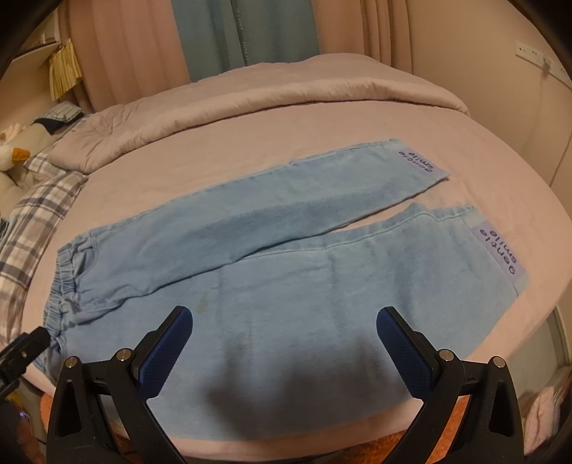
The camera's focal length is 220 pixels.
[request] How far from the camera would you say point column 151, row 328 is (centimetres)? Format: JSON
[reply] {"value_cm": 18.8}
[request] Camera distance of point column 210, row 92 (centimetres)? Format: JSON
[reply] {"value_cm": 68.4}
[request] I'd like the distance from the camera to point column 377, row 165. Answer in centimetres. Format: JSON
[reply] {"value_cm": 30.8}
[request] how about point column 148, row 210, is it farther than 14 centimeters from the camera
Format: JSON
[reply] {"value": true}
